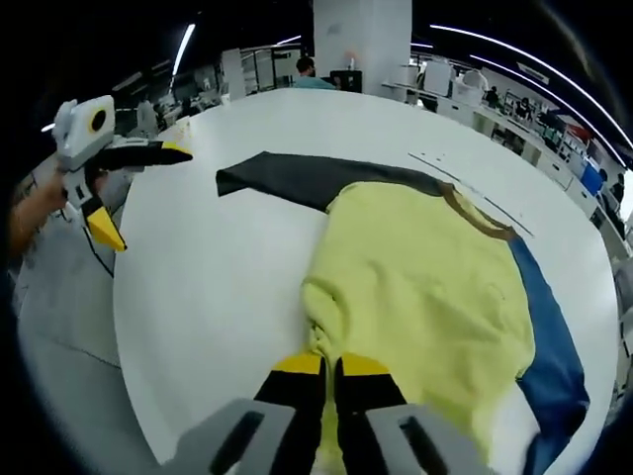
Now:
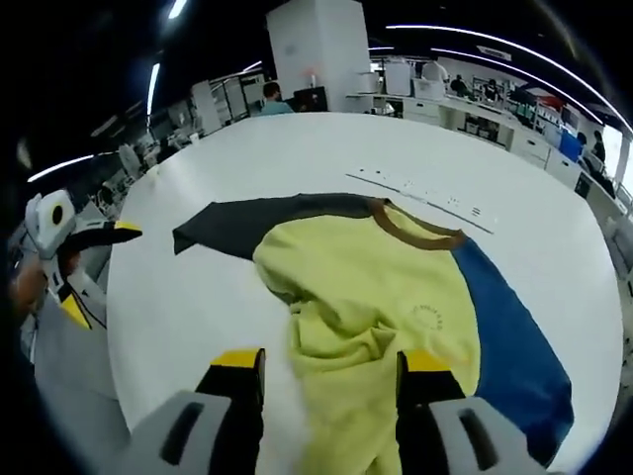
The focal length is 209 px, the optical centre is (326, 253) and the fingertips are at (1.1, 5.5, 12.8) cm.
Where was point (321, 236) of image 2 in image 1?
[397, 202]
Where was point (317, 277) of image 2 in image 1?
[394, 240]
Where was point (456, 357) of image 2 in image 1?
[518, 331]
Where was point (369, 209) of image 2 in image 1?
[439, 189]
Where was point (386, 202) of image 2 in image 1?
[453, 187]
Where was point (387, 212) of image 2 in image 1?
[455, 195]
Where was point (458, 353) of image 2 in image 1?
[519, 328]
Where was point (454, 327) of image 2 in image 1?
[513, 305]
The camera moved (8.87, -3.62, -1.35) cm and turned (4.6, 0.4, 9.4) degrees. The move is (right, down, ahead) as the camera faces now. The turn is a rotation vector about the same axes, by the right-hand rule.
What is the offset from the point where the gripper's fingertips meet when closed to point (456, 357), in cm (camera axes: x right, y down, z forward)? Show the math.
Match in image 1: (518, 331)
Lens distortion: too large to triangulate
Depth ≈ 14.2 cm
Right of the camera ≈ 11.5 cm
Down from the camera ≈ 9.2 cm
Offset = (right, down, depth) - fingertips = (11.5, 9.2, 14.2) - (1.1, 5.5, 12.8) = (10.4, 3.7, 1.4) cm
Between the fingers? no
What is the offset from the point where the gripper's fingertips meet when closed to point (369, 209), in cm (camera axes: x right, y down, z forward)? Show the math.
Match in image 1: (439, 189)
Lens distortion: too large to triangulate
Depth ≈ 29.2 cm
Right of the camera ≈ 6.2 cm
Down from the camera ≈ -6.4 cm
Offset = (right, down, depth) - fingertips = (6.2, -6.4, 29.2) - (1.1, 5.5, 12.8) = (5.1, -11.9, 16.4) cm
Between the fingers? no
